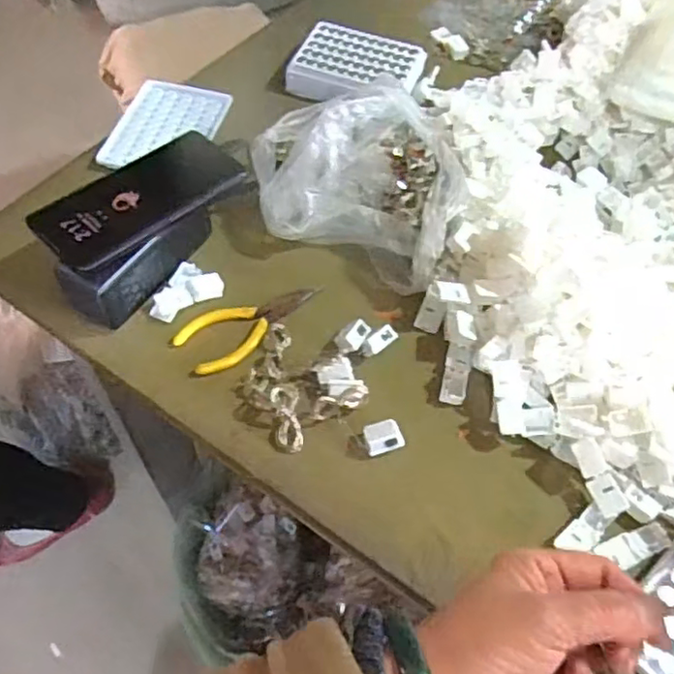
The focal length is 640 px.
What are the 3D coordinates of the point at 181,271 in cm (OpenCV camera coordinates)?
(-13.0, -5.5, 53.8)

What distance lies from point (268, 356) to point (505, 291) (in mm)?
192

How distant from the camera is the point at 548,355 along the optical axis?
474mm

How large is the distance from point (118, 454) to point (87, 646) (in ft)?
0.999

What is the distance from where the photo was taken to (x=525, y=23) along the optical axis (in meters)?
0.726

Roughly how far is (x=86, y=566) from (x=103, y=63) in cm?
85.8

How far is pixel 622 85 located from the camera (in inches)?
23.06

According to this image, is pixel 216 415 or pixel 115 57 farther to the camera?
pixel 115 57

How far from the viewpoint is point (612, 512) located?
17.35 inches

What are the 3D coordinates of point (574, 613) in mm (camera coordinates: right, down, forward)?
(106, 123, 285)

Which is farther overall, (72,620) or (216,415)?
(72,620)

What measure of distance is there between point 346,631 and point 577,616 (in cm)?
10.5

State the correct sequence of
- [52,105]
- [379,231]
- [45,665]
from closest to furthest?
[379,231], [45,665], [52,105]

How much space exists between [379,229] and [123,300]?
21.7cm

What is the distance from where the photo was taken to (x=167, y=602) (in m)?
1.047

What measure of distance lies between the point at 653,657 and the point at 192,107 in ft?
1.991

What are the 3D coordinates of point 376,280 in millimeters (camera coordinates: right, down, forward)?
(34, -49, 550)

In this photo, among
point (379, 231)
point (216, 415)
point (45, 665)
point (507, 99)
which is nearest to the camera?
point (216, 415)

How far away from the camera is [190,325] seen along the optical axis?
51.4cm

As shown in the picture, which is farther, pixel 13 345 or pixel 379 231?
pixel 13 345

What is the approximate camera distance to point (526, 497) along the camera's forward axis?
1.511ft

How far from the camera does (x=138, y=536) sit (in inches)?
42.31

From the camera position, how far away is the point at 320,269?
0.552 meters
